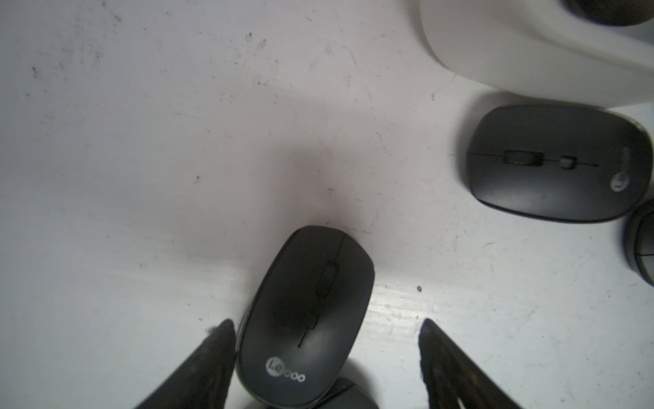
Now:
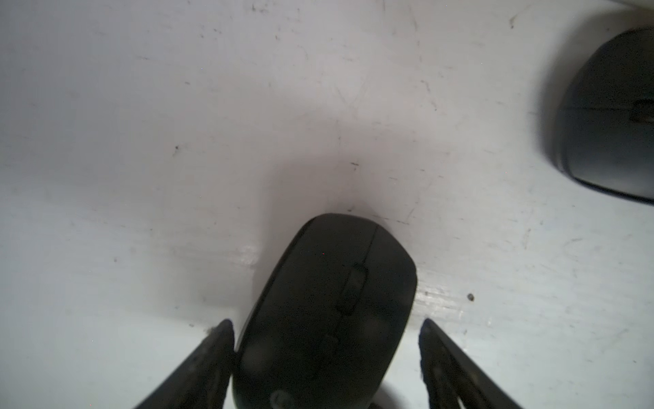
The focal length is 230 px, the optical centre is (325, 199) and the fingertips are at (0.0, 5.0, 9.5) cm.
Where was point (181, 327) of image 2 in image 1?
[191, 321]
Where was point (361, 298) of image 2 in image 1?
[333, 285]
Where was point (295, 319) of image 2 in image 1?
[286, 300]
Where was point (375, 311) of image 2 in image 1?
[344, 295]
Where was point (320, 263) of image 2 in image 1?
[304, 260]
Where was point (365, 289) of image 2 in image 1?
[336, 279]
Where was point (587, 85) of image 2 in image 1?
[478, 139]
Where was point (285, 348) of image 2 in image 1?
[276, 325]
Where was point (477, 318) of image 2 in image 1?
[425, 305]
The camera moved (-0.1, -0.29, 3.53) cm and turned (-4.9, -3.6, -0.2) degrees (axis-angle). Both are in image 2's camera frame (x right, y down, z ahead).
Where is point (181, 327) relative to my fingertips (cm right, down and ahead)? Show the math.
In image 1: (191, 321)
Lens distortion: small
Without the rotation = (191, 321) rotated by (4.9, 3.6, 0.2) degrees = (214, 293)
Disparity in y = 293 − 327 = -34 px
Pixels from centre = 293 − 199 = 94 px
Depth = (focal length × move down − pixels from centre × move ahead) ÷ disparity = (230 × (-0.29) − 94 × 3.53) ÷ (-34) = (-66.7 − 331.82) ÷ (-34) = -398.52 ÷ (-34) = 11.7 cm
Right of the camera ≈ -7.3 cm
Down from the camera ≈ 6.1 cm
From the fingertips = (right, down, depth) − fingertips = (-7.3, 6.1, 11.7) − (0.0, 5.0, 9.5) = (-7.3, 1.1, 2.2) cm
Is that point where the fingertips would close? no
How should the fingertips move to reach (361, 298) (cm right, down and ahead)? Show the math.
In image 1: (333, 285)
Lens distortion: small
Without the rotation = (333, 285) rotated by (4.9, 3.6, 0.2) degrees = (347, 264)
Disparity in y = 264 − 298 = -34 px
Pixels from centre = 264 − 199 = 65 px
Depth = (focal length × move down − pixels from centre × move ahead) ÷ disparity = (230 × (-0.29) − 65 × 3.53) ÷ (-34) = (-66.7 − 229.45) ÷ (-34) = -296.15 ÷ (-34) = 8.7 cm
Right of the camera ≈ 1.4 cm
Down from the camera ≈ 3.5 cm
From the fingertips = (right, down, depth) − fingertips = (1.4, 3.5, 8.7) − (0.0, 5.0, 9.5) = (1.4, -1.5, -0.8) cm
Is that point where the fingertips would close? maybe
